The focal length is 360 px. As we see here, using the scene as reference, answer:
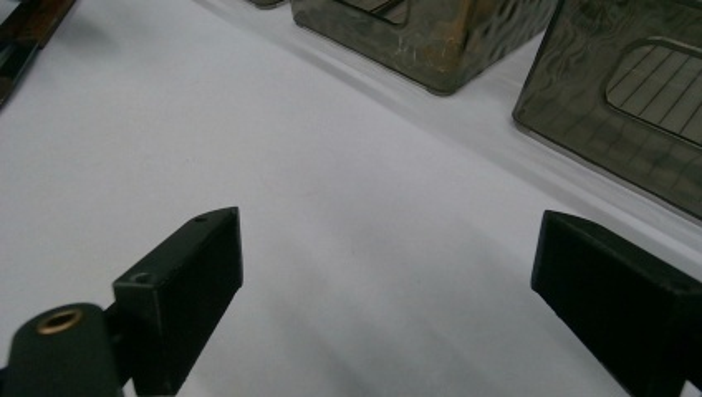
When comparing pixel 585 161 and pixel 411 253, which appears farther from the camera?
pixel 585 161

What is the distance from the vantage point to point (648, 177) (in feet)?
0.527

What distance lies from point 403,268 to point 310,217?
0.157 feet

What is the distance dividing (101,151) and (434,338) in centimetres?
19.6

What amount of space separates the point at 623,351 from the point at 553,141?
0.463ft

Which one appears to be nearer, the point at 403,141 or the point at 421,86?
the point at 403,141

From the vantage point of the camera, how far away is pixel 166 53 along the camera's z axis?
0.851 feet

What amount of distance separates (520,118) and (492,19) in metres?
0.059

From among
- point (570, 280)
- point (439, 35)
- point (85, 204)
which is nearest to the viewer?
point (570, 280)

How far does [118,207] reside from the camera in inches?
6.75

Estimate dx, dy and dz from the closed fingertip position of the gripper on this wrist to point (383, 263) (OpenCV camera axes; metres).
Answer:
(0.004, 0.020, 0.036)

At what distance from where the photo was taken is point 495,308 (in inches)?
5.31

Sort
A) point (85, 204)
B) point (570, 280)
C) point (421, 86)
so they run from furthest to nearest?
point (421, 86) > point (85, 204) > point (570, 280)

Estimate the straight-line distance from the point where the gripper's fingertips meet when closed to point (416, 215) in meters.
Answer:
0.055

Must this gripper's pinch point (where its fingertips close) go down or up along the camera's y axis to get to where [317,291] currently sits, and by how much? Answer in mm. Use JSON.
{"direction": "down", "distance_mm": 30}

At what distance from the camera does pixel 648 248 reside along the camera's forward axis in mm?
149

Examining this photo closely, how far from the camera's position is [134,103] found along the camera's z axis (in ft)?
0.731

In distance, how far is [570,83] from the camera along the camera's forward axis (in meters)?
0.164

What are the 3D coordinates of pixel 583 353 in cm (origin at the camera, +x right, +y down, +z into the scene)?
(8.0, 5.4, 12.3)

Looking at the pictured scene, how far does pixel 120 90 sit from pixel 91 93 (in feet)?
0.059

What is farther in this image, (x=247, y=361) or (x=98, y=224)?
(x=98, y=224)

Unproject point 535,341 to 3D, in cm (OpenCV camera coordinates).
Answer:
(6.5, 5.1, 12.7)

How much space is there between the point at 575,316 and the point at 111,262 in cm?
16.9

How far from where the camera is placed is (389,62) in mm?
230

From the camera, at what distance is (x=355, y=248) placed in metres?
0.153

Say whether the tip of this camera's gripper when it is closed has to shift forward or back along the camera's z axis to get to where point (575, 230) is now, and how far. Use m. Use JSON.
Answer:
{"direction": "back", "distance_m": 0.031}

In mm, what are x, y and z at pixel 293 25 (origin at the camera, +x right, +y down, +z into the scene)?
(-44, -135, 279)
